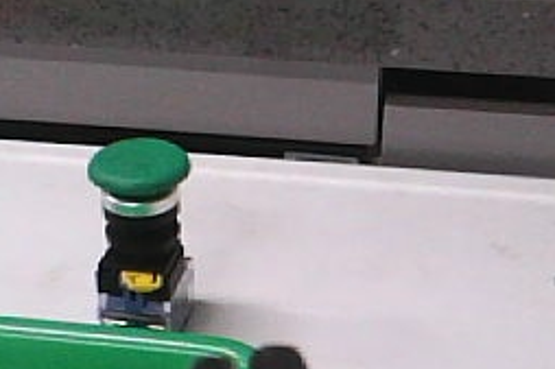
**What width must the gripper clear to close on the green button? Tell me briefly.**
I'd put it at 1.5 in.

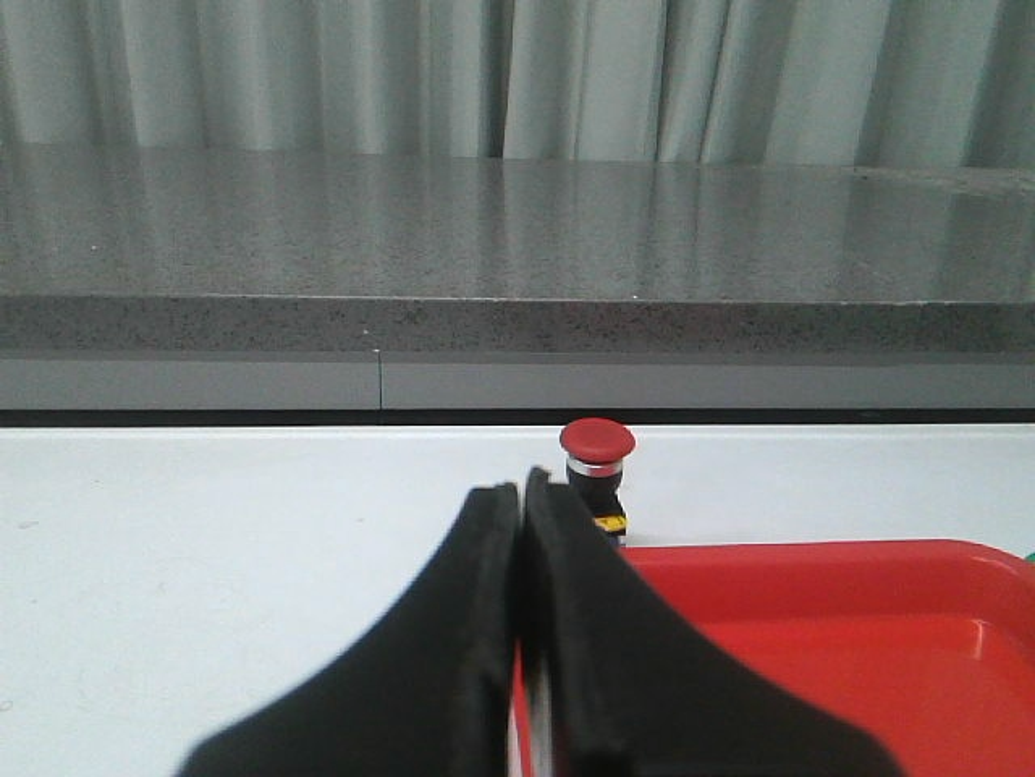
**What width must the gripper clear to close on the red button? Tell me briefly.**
I'd put it at 1.5 in.

